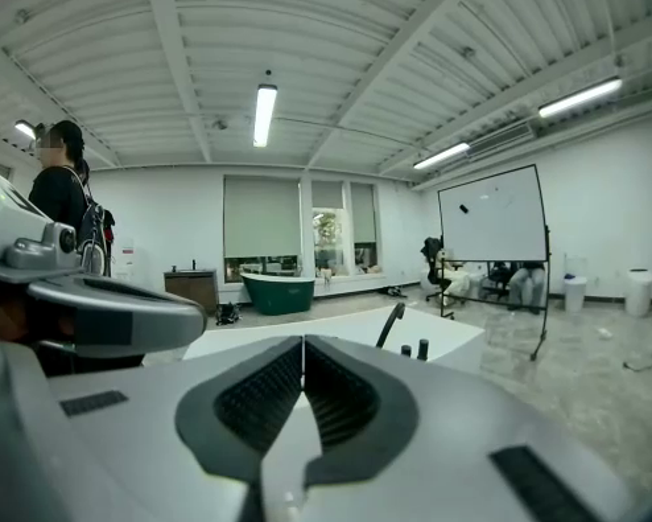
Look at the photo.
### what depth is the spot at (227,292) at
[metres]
That's 3.40 m.

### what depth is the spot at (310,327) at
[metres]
That's 1.30 m.

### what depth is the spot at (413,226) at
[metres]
That's 4.93 m.

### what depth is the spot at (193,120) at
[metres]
That's 1.74 m.

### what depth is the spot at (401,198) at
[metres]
That's 4.76 m.

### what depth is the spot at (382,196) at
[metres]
That's 4.54 m.

